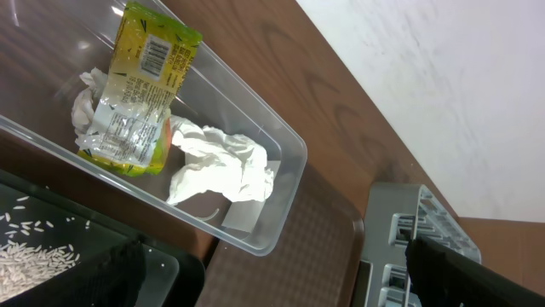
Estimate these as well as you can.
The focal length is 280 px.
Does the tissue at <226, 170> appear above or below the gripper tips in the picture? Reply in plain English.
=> The tissue at <226, 170> appears above the gripper tips in the picture.
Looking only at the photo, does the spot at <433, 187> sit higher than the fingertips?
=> Yes.
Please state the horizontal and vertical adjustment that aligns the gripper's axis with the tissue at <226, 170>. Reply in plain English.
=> Move the gripper 0.050 m to the left and 0.069 m down.
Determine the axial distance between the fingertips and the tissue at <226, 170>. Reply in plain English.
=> 0.179 m in the pointing direction.
